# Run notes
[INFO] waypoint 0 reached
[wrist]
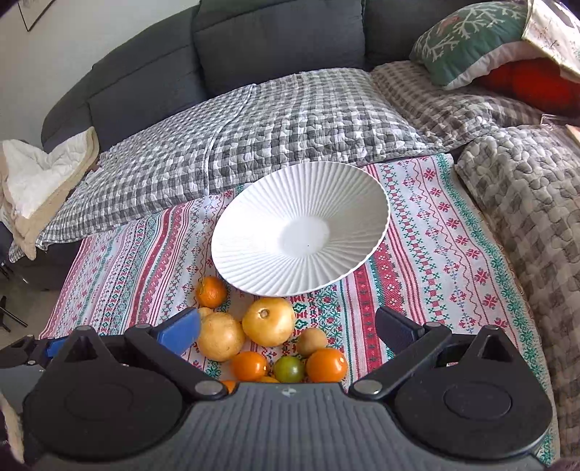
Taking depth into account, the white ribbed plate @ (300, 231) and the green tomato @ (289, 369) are 177 mm apart.
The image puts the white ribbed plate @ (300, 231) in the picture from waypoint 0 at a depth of 341 mm.
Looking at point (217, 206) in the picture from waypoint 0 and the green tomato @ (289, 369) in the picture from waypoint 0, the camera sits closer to the green tomato @ (289, 369) in the picture from waypoint 0.
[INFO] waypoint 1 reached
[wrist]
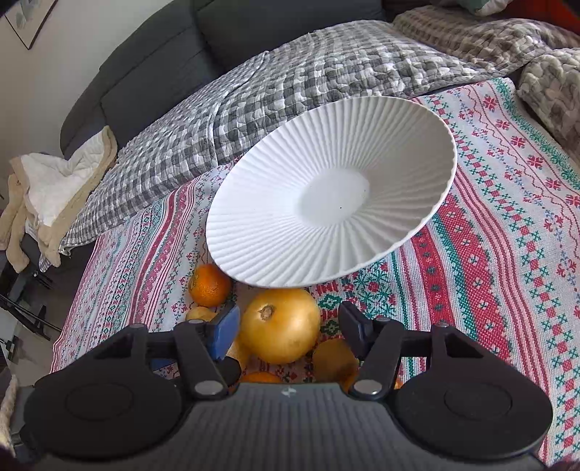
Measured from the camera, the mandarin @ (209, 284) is 209 mm away.
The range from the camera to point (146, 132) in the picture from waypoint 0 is 822 mm.
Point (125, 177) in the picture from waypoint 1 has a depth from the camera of 469 mm.
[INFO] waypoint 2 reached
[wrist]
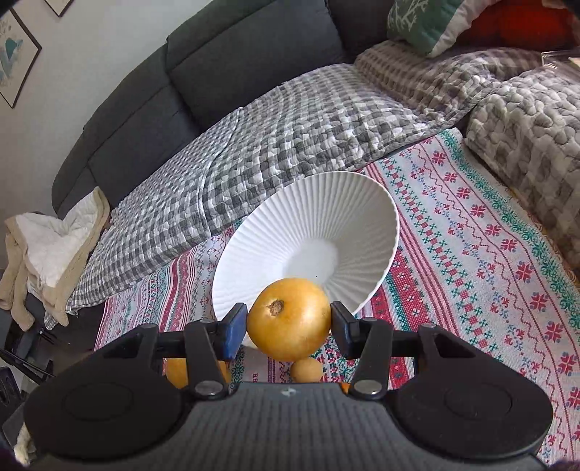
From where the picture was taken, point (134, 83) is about 794 mm away.
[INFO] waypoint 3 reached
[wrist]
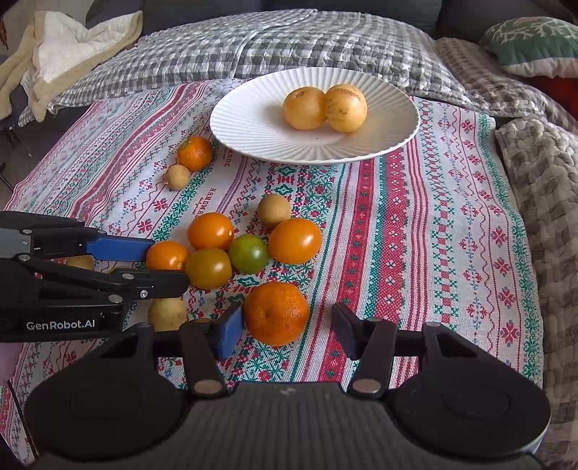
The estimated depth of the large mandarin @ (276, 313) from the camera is 140 mm.
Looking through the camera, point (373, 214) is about 206 mm away.
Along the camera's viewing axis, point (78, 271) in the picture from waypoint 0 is 470 mm out.
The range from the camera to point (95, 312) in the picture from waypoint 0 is 360 mm.
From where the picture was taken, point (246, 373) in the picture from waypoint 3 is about 146 mm away.
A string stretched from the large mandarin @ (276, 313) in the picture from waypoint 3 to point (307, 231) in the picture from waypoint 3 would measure 61 mm.
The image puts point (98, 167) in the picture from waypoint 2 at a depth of 954 mm.
